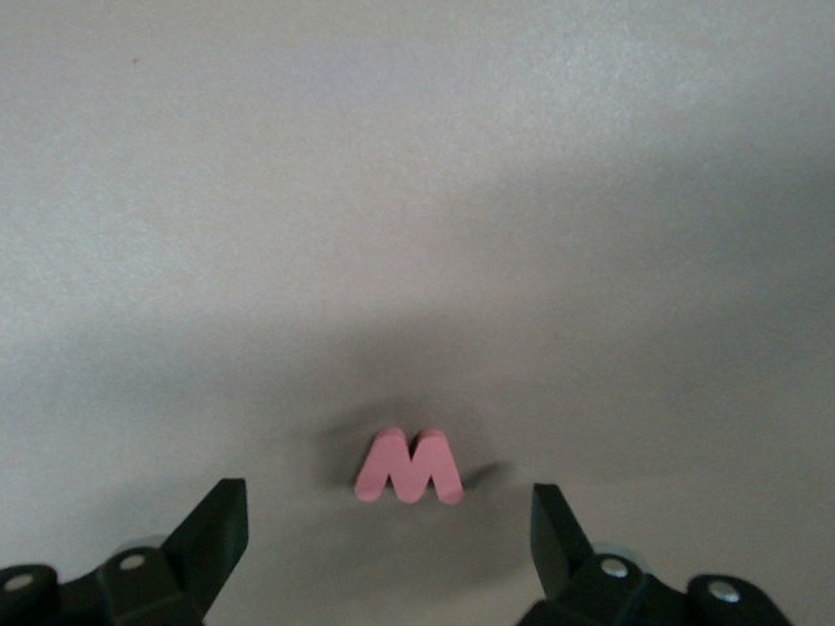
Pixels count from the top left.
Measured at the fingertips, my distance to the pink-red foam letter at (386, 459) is 1.6 centimetres.
